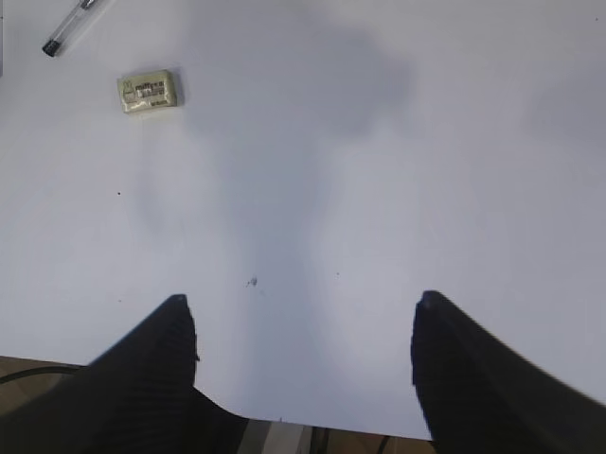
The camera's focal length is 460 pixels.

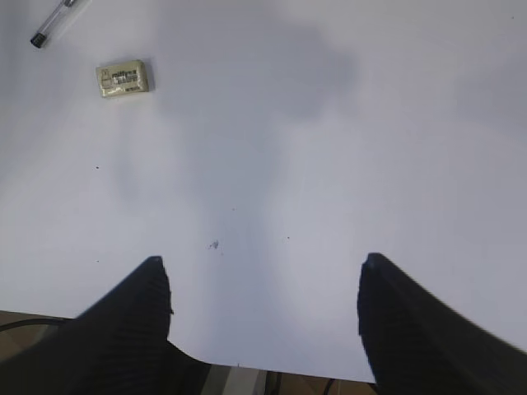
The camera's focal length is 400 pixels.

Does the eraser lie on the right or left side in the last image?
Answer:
left
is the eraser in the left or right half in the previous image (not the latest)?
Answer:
left
